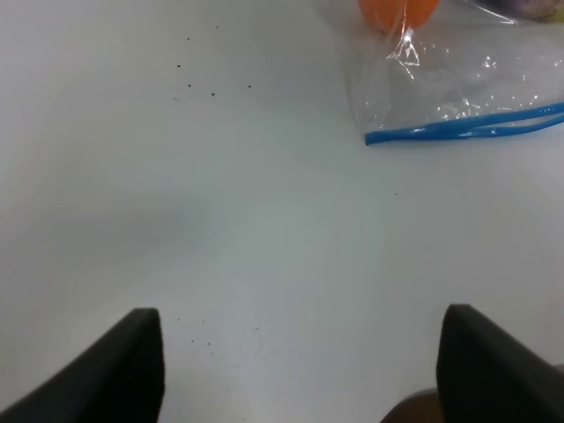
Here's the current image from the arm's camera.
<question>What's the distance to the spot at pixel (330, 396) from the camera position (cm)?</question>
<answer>34.0 cm</answer>
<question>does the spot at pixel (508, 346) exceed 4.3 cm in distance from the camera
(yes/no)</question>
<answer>Yes</answer>
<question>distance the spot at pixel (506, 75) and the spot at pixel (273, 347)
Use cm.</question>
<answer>33.0 cm</answer>
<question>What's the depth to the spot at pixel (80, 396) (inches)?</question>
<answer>3.3 in</answer>
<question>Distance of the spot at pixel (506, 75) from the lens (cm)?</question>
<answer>49.2 cm</answer>
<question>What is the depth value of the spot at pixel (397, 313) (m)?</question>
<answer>0.370 m</answer>
